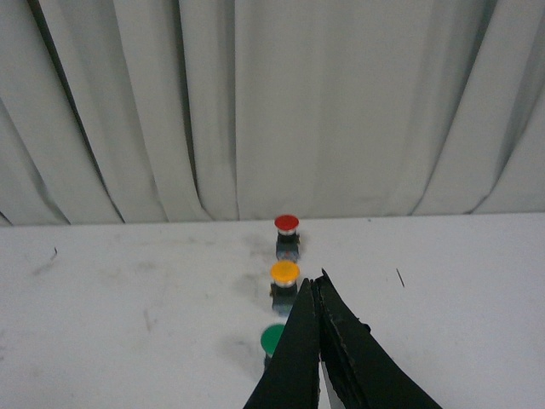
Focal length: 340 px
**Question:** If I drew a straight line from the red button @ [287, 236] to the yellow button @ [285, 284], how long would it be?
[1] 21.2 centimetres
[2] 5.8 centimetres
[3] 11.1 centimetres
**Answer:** 3

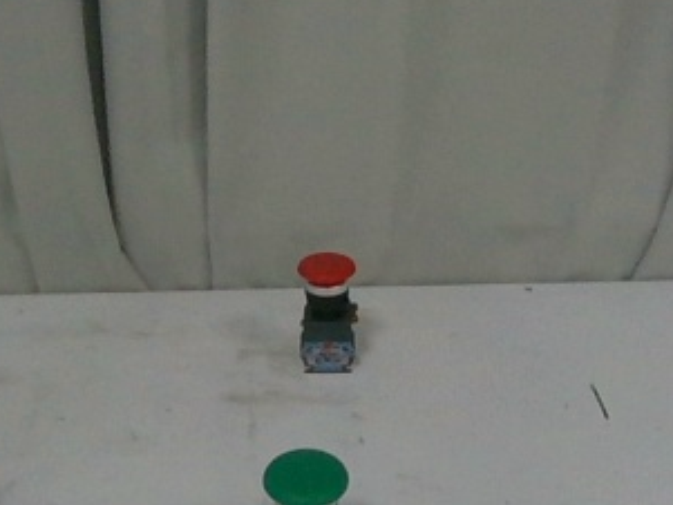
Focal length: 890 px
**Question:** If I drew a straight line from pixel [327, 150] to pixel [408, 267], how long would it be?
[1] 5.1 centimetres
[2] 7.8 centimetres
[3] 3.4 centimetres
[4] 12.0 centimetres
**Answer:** 4

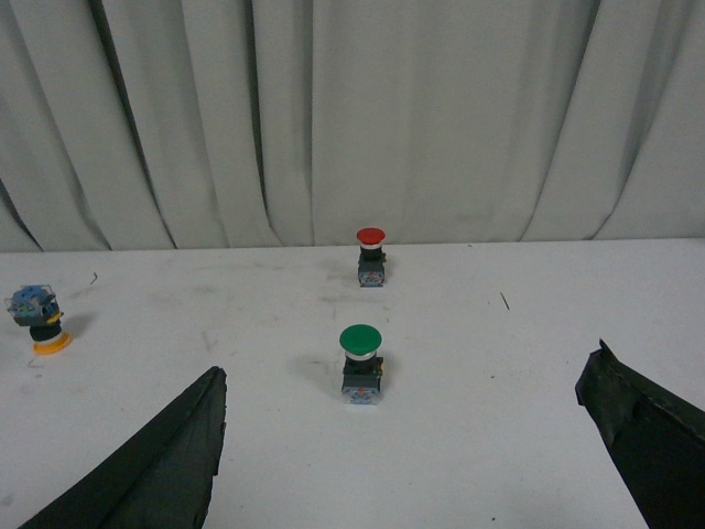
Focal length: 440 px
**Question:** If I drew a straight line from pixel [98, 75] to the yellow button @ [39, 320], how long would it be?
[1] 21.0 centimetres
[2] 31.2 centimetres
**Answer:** 2

